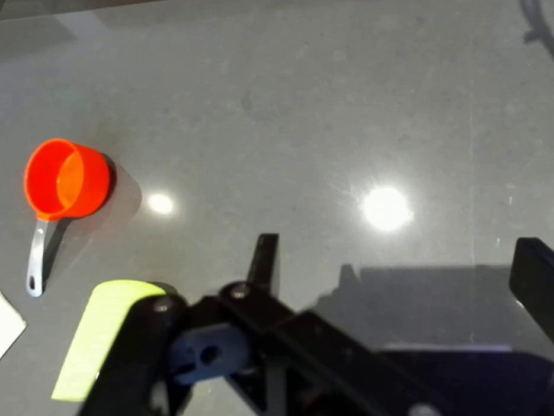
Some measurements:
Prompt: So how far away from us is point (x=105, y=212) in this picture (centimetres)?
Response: 45.5

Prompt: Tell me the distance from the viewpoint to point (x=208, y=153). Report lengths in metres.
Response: 0.436

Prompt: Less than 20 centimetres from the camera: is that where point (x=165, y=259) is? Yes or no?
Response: no

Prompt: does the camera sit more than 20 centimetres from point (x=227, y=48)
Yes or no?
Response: yes

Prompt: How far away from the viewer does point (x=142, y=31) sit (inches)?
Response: 20.5

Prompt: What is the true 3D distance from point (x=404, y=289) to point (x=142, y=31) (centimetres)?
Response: 41.6

